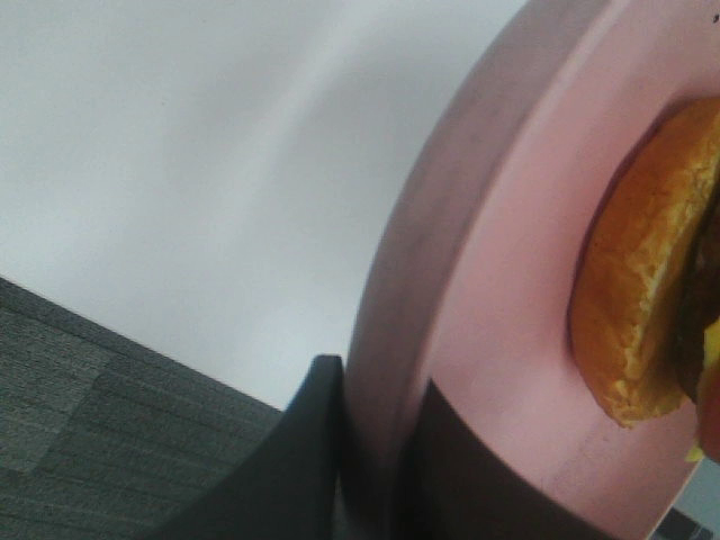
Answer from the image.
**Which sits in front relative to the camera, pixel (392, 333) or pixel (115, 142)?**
pixel (392, 333)

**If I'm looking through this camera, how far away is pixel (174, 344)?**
261 millimetres

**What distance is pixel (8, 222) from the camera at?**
206 millimetres

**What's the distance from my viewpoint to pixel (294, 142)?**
268 millimetres

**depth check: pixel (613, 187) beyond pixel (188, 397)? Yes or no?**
no

